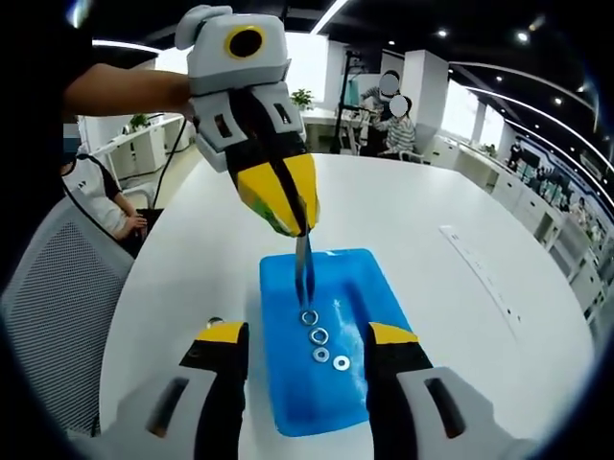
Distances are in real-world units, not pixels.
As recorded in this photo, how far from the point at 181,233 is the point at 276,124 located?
269 millimetres

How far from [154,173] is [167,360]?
3343mm

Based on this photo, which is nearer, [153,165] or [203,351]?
[203,351]

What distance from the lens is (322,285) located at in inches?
9.37

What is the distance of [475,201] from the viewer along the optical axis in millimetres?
538

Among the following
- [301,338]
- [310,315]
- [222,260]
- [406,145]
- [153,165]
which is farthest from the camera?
[153,165]

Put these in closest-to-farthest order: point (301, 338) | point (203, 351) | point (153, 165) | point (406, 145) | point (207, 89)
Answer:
1. point (203, 351)
2. point (207, 89)
3. point (301, 338)
4. point (406, 145)
5. point (153, 165)

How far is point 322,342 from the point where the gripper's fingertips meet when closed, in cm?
7.4

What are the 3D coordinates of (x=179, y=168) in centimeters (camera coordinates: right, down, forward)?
(-194.1, -100.5, 250.7)

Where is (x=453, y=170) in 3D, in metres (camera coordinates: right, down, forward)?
(2.115, -0.942, 2.299)

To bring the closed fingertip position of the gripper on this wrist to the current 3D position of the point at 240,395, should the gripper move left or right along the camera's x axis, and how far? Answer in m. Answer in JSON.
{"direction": "left", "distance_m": 0.032}

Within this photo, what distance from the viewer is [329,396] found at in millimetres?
139

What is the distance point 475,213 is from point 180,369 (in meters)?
0.705

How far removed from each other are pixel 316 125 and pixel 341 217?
8.861 ft

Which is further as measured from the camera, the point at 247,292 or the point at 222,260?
the point at 222,260

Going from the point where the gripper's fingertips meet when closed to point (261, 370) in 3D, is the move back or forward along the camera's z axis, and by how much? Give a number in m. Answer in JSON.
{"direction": "forward", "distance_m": 0.031}

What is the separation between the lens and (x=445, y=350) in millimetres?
171

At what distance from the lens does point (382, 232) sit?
342 millimetres

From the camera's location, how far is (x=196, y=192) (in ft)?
1.357

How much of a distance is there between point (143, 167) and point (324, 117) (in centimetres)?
290.6

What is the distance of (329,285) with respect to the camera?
239 mm

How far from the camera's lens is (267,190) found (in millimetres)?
110

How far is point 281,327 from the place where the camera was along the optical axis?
19.5cm

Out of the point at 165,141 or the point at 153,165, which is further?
the point at 165,141

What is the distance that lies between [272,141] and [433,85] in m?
4.553

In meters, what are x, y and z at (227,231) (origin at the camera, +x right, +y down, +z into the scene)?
(-0.131, -0.005, 0.312)

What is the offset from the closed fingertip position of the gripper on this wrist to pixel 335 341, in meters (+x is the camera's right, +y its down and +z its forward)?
(0.023, 0.047, 0.060)
